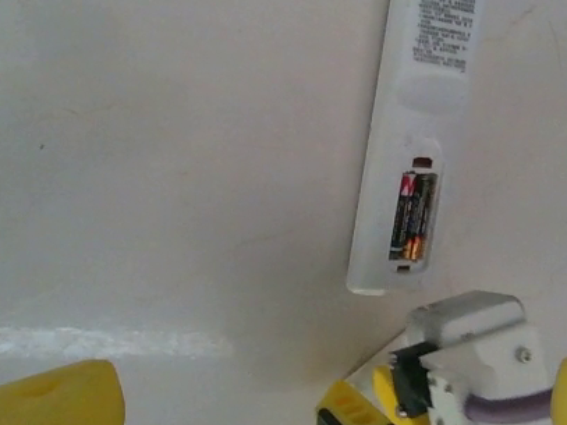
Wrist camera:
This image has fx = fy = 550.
Q1. Along the approach direction, how far is the slim white plastic remote control past the fingertips in cm? Roughly is fine.
A1. 19

Q2. How far sideways must you move the gripper to be aligned with the slim white plastic remote control in cm? Roughly is fine.
A2. right 4

